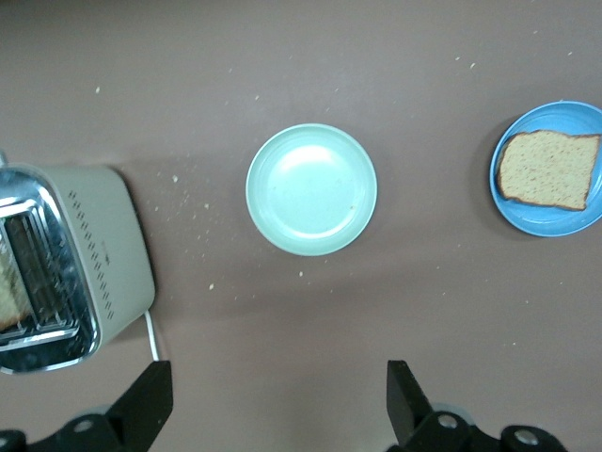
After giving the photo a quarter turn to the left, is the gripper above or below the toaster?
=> Above.
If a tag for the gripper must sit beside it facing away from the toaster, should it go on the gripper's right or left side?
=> Right.
